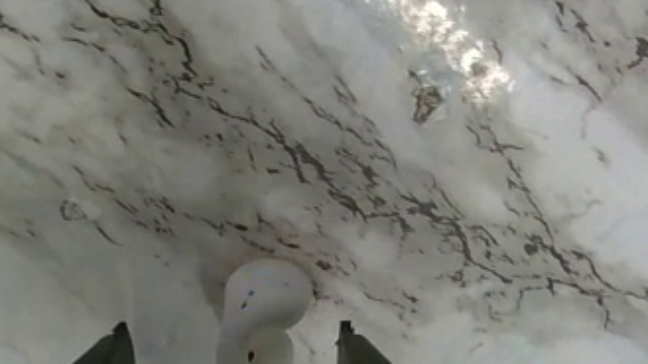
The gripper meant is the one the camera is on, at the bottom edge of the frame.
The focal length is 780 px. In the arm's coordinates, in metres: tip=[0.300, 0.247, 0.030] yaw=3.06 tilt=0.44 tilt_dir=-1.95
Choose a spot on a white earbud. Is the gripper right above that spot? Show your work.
White earbud: pixel (266, 292)
Going straight down, the gripper lands at: (227, 318)
Error right in the image: about 0.009 m
Error up in the image: about 0.005 m
Image right, in the arm's axes = (cos(yaw), sin(yaw)) = (cos(3.06), sin(3.06)) = (-0.997, 0.082)
Image up, in the arm's axes = (-sin(yaw), cos(yaw)) = (-0.082, -0.997)
Move = error right * image right + error up * image up = 0.009 * (-0.997, 0.082) + 0.005 * (-0.082, -0.997) = (-0.009, -0.004) m
New position = tip + move = (0.300, 0.247) + (-0.009, -0.004) = (0.291, 0.243) m
Length of the move = sqrt((-0.009)^2 + (-0.004)^2) = 0.010 m
Lined up (within 0.02 m)? 0.010 < 0.02, so yes
